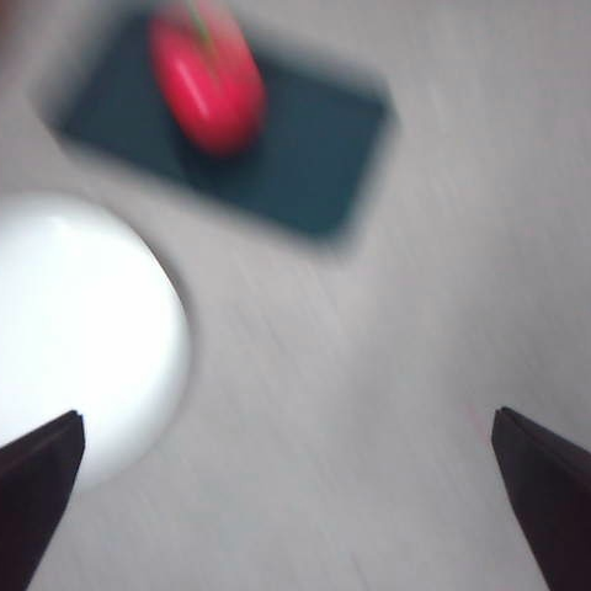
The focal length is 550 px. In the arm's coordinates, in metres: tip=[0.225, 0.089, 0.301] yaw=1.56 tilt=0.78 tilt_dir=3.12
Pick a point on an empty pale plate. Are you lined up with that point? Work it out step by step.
Empty pale plate: at (46, 334)
Where the gripper would land, going straight down: (277, 498)
Error right in the image ≈ -0.169 m
Error up in the image ≈ 0.107 m
Image right, in the arm's axes = (cos(yaw), sin(yaw)) = (cos(1.56), sin(1.56)) = (0.011, 1.000)
Image up, in the arm's axes = (-sin(yaw), cos(yaw)) = (-1.000, 0.011)
Move = error right × image right + error up × image up = -0.169 × (0.011, 1.000) + 0.107 × (-1.000, 0.011) = (-0.109, -0.168) m
New position = tip + move = (0.225, 0.089) + (-0.109, -0.168) = (0.116, -0.079) m
Length of the move = √((-0.109)² + (-0.168)²) = 0.200 m
Lined up (within 0.02 m)? 0.200 ≥ 0.02, so no
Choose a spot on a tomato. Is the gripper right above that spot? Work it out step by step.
Tomato: at (211, 76)
Where the gripper would land, going straight down: (277, 498)
Error right in the image ≈ -0.055 m
Error up in the image ≈ 0.281 m
Image right, in the arm's axes = (cos(yaw), sin(yaw)) = (cos(1.56), sin(1.56)) = (0.011, 1.000)
Image up, in the arm's axes = (-sin(yaw), cos(yaw)) = (-1.000, 0.011)
Move = error right × image right + error up × image up = -0.055 × (0.011, 1.000) + 0.281 × (-1.000, 0.011) = (-0.282, -0.052) m
New position = tip + move = (0.225, 0.089) + (-0.282, -0.052) = (-0.057, 0.037) m
Length of the move = √((-0.282)² + (-0.052)²) = 0.287 m
Lined up (within 0.02 m)? 0.287 ≥ 0.02, so no
